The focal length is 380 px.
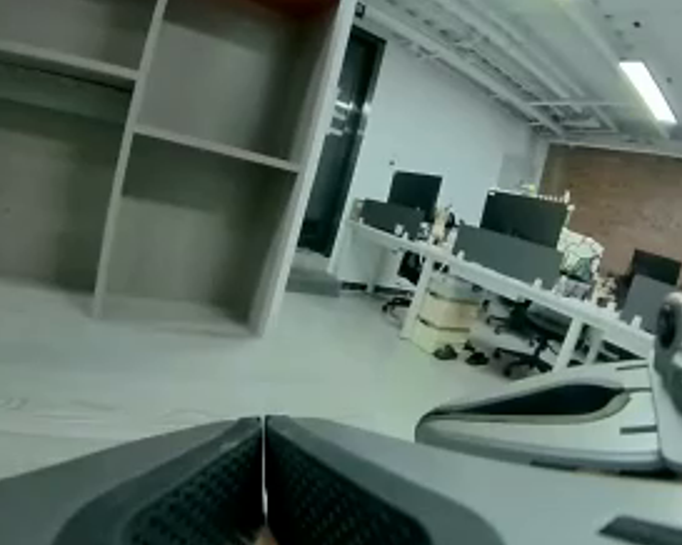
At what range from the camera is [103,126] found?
0.474 metres

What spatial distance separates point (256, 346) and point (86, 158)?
39.9 centimetres

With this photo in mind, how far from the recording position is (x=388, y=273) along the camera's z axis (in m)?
4.031

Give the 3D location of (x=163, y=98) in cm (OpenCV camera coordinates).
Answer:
(-27.0, -27.4, 50.5)

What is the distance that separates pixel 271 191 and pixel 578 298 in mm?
2425

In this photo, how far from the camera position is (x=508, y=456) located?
13.5 centimetres

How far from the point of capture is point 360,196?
3768 mm

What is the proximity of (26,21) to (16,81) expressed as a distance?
0.097 meters

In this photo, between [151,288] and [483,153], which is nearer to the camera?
[151,288]

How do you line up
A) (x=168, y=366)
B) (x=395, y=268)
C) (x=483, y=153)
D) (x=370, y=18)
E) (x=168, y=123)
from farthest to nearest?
(x=483, y=153) → (x=395, y=268) → (x=370, y=18) → (x=168, y=123) → (x=168, y=366)

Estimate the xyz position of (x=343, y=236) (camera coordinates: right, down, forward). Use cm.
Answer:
(3.1, -35.5, 372.3)

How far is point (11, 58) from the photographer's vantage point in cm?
32.2

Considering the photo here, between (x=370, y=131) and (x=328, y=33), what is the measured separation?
10.742ft

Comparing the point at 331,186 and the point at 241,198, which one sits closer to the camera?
the point at 241,198

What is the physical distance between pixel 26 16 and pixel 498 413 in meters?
0.709

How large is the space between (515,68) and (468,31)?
0.823 m

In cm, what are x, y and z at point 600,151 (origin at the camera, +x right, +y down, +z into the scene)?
(341.9, -145.7, 446.8)

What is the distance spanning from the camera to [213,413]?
370mm

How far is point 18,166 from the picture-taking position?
42.1cm

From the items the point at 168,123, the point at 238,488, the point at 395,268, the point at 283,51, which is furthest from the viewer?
the point at 395,268

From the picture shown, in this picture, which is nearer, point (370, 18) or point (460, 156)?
point (370, 18)

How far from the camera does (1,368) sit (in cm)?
28.1

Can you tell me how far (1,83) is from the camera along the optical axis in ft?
1.181
